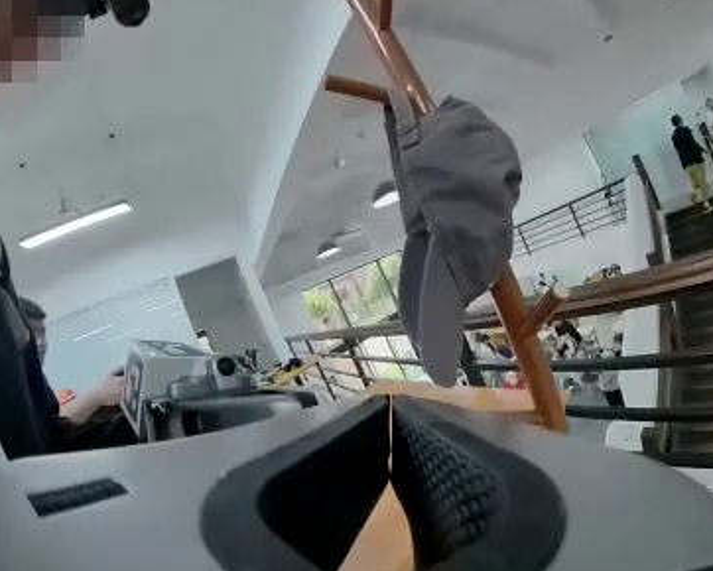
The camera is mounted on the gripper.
Which one is more in the foreground, the spot at pixel <507, 288> or the spot at pixel <603, 367>?
spot at pixel <507, 288>
Determine whether the spot at pixel <207, 408> is positioned at a distance of less than 40 cm from the camera. Answer yes or no.
yes
dist the spot at pixel <507, 288> to the spot at pixel <377, 16> (centimetres)? Digits only.
36
Estimate the extra distance from the camera to the spot at pixel <168, 396> compared with the spot at pixel <585, 493>. I need it in centimetres. Digits only.
16
Work out how far the spot at pixel <377, 16> is from the camera's viewpoint. I need it in centimetres. Digits only.
28
What is the true 3D distance from the spot at pixel <585, 493> to the spot at pixel <168, 396> (centimetres)? Digits only.
26
What depth does the camera see the spot at pixel <237, 375> at (centimetres)? Digits only.
25
